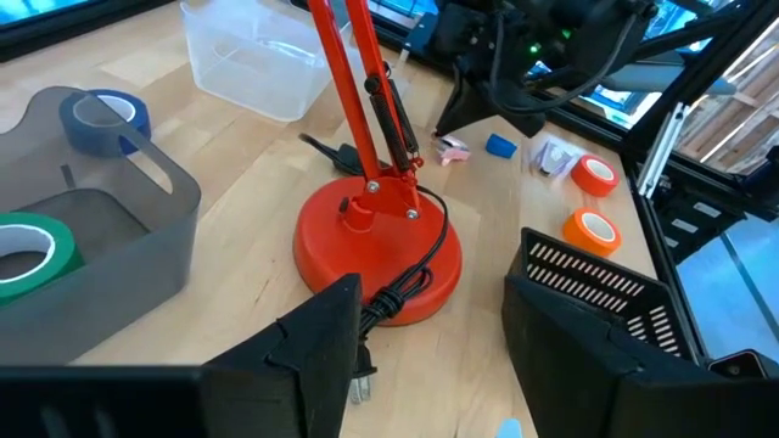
If the photo were read like a map with north at the top, which of the blue tape roll at [90, 123] or the green tape roll at [37, 232] would be further north?
the blue tape roll
Viewed in portrait after a clockwise quarter-turn, does the blue tape roll at [90, 123] lie toward the top or bottom?
top
If you push the blue tape roll at [90, 123] sideways from its right side, as seen from the camera, does it move away from the gripper or toward the gripper?
away from the gripper
Swiping the green tape roll at [37, 232] toward the gripper: right or left, from the camera's view?
right
